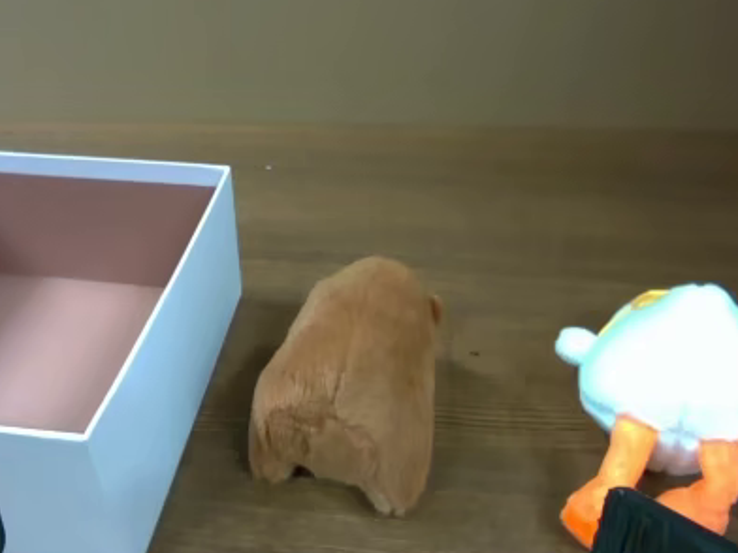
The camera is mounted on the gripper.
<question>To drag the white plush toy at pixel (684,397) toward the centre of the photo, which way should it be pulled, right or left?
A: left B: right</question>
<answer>A: left</answer>
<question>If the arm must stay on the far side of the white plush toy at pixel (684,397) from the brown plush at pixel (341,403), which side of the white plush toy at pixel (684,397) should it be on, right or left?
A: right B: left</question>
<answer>A: right</answer>
